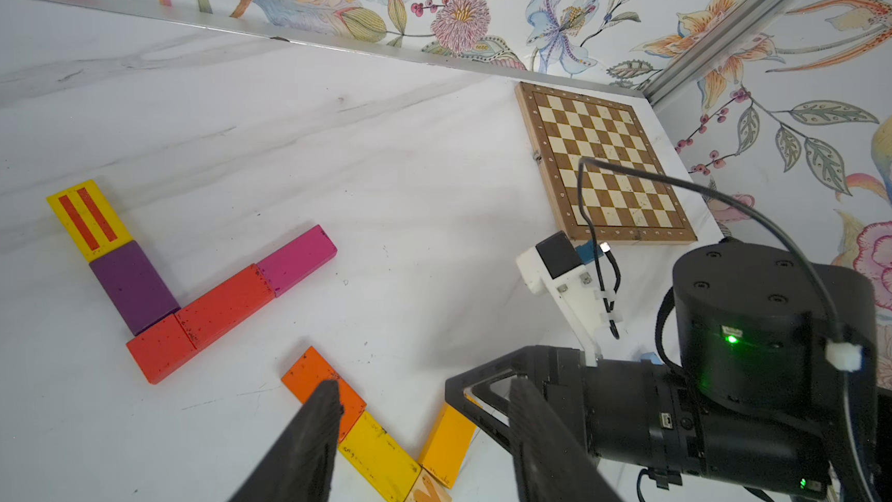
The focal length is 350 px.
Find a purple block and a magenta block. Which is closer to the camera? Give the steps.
Purple block: at (132, 284), depth ≈ 24.3 cm
Magenta block: at (298, 256), depth ≈ 29.1 cm
Compare the depths: 24.3 < 29.1
Closer: purple block
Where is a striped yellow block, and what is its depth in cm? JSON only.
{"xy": [89, 218], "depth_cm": 25.1}
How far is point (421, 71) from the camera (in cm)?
47.4
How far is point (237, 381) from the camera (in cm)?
25.2
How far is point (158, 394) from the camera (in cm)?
23.3
